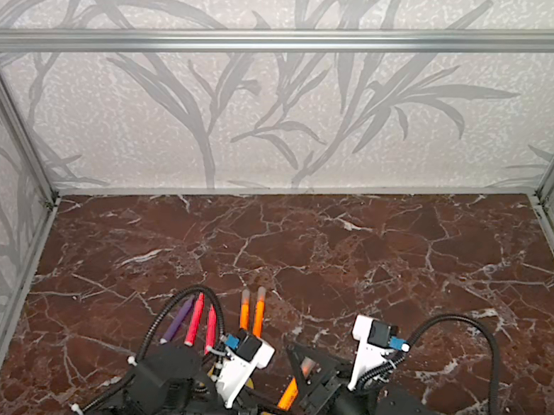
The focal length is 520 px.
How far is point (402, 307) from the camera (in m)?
1.05
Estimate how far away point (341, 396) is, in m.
0.64
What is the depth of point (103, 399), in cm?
60.1
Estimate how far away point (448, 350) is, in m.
0.98
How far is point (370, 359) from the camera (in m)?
0.64
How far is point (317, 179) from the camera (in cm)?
125.9
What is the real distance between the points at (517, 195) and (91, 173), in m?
1.02
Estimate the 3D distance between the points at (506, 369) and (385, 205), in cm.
44.7
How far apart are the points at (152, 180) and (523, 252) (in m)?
0.86
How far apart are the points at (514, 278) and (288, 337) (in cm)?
49.5
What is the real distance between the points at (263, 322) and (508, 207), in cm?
65.0
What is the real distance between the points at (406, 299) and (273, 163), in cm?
43.7
